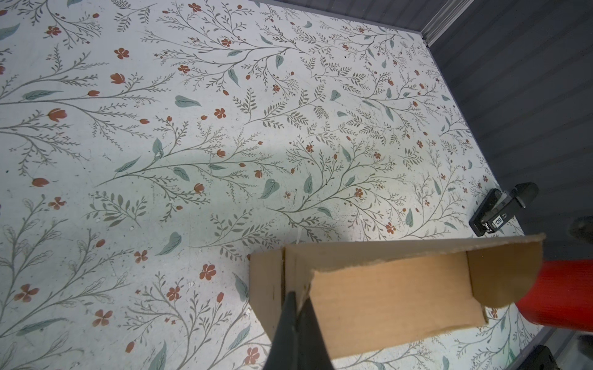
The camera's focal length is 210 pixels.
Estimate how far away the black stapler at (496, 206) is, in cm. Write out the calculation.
Physical size ≈ 14.8 cm
Edges: (471, 228), (527, 182)
Apparent size = sqrt((527 - 471)^2 + (228 - 182)^2) = 72 px
Depth = focal length * physical size / apparent size = 210 * 14.8 / 72 = 43.2 cm
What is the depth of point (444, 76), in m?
0.637
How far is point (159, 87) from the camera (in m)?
0.278
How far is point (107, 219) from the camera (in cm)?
21.5
